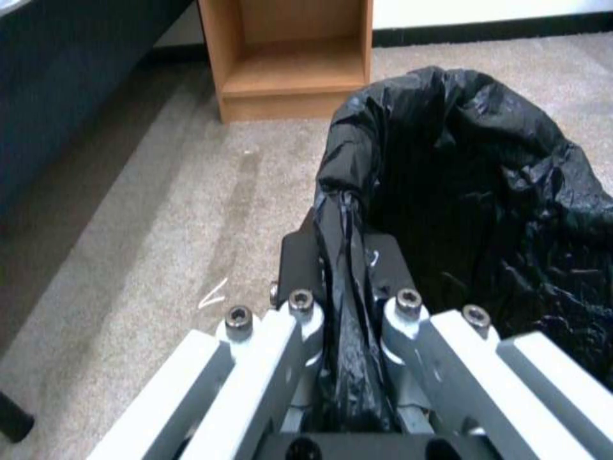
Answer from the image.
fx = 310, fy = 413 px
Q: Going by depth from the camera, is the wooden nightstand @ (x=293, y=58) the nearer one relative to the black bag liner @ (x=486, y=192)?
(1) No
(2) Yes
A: 1
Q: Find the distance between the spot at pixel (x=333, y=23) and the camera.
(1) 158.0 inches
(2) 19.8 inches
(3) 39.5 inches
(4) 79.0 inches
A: 3
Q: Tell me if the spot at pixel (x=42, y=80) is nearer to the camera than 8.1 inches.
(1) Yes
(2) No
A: 2
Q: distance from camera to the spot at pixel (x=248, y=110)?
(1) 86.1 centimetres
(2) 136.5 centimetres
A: 1
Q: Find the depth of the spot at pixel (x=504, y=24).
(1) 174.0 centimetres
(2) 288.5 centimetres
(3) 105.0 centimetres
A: 3
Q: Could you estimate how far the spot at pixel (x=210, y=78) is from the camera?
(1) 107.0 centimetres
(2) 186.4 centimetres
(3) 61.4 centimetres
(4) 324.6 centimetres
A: 1
